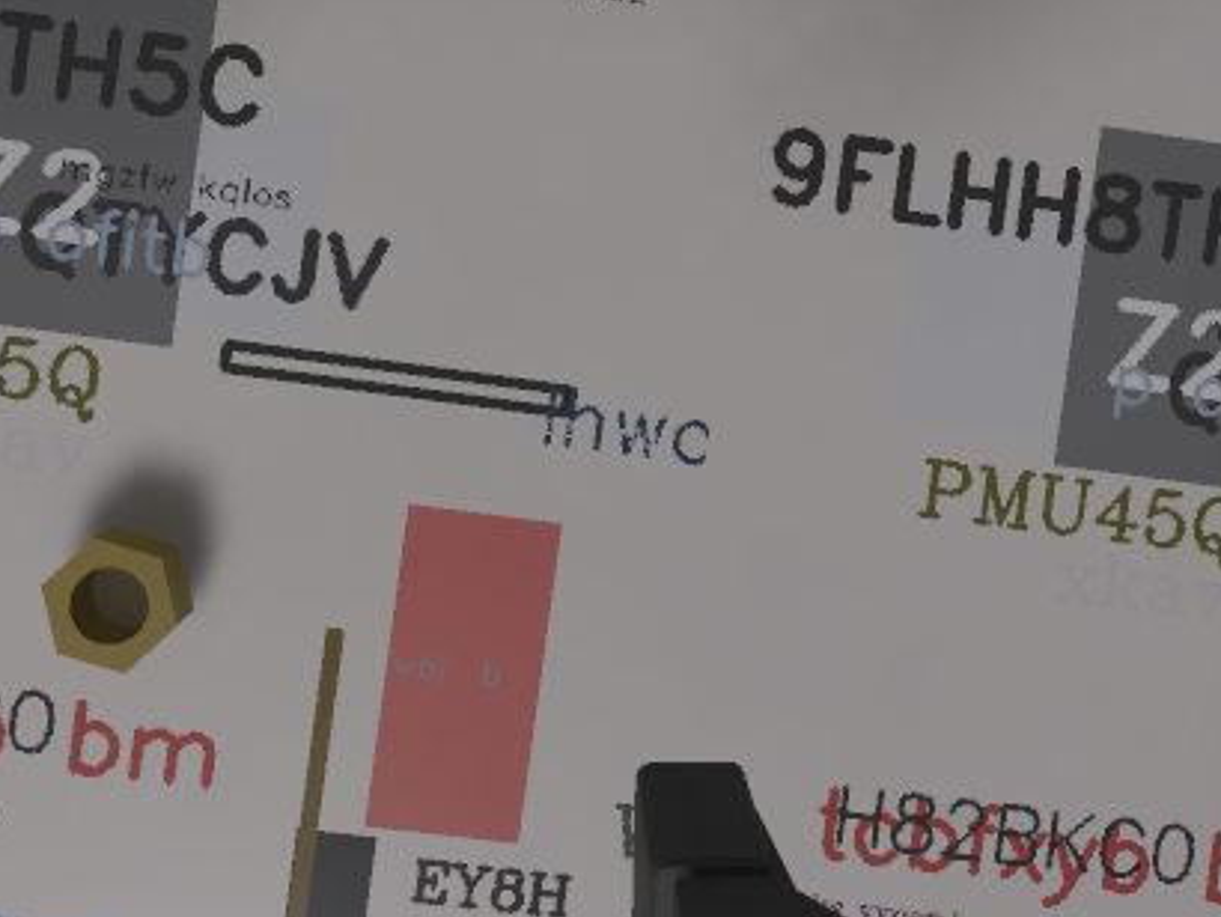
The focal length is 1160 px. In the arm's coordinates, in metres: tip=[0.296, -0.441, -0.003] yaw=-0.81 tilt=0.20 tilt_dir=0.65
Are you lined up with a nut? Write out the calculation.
Nut: pixel (84, 617)
Spot straight below the gripper: (253, 612)
Offset right in the image ≈ -0.025 m
Offset up in the image ≈ 0.001 m
Image right, in the arm's axes = (cos(yaw), sin(yaw)) = (cos(-0.81), sin(-0.81)) = (0.689, -0.724)
Image up, in the arm's axes = (-sin(yaw), cos(yaw)) = (0.724, 0.689)
Move = offset right × image right + offset up × image up = -0.025 × (0.689, -0.724) + 0.001 × (0.724, 0.689) = (-0.017, 0.019) m
Target = tip + move = (0.296, -0.441) + (-0.017, 0.019) = (0.279, -0.422) m
Distance to move = √((-0.017)² + 0.019²) = 0.025 m
Lined up (within 0.02 m)? 0.025 ≥ 0.02, so no
